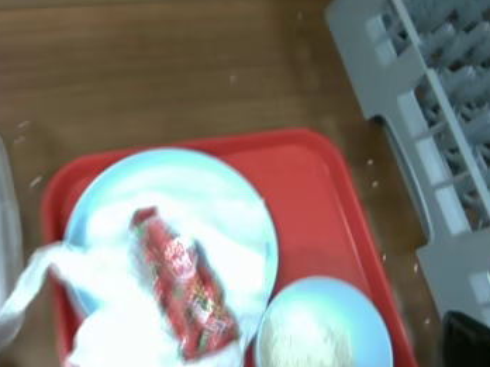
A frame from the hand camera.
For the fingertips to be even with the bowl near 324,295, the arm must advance 0.246 m.
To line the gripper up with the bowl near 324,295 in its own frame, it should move 0.095 m to the right and 0.205 m down.
